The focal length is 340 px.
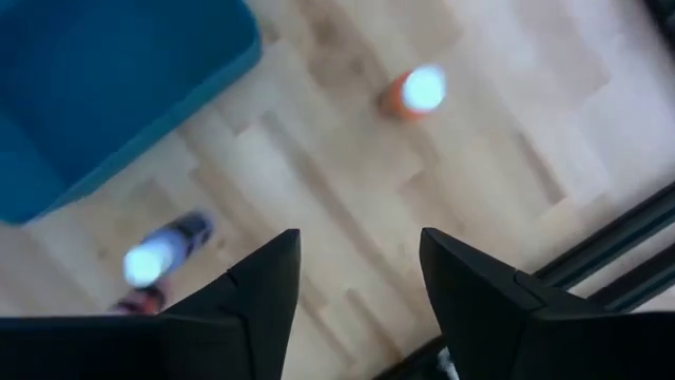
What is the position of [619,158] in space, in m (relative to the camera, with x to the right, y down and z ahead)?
(0.270, -0.028, 0.322)

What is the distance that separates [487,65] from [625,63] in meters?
0.126

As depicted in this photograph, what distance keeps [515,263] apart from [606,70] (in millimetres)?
197

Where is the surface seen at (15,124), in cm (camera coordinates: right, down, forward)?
(-29.8, -6.0, 31.6)

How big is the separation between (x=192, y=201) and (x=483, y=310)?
1.012 ft

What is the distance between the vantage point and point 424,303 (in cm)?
34.4

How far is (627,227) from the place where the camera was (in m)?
0.320

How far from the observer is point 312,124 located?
12.53 inches

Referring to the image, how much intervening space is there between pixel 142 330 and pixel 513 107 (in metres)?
0.347

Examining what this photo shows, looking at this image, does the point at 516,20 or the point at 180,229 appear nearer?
the point at 180,229

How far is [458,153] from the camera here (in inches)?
12.68

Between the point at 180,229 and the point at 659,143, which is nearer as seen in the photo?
the point at 180,229

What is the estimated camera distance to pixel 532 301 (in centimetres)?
6.2

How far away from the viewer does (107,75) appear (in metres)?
0.311

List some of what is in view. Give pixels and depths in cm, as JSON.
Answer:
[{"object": "teal tray", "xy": [96, 84], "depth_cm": 31.2}, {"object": "orange bottle", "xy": [413, 93], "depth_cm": 21.9}]

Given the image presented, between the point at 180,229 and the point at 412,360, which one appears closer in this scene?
the point at 180,229

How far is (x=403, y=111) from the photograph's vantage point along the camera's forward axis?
25.7cm

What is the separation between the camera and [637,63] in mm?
309
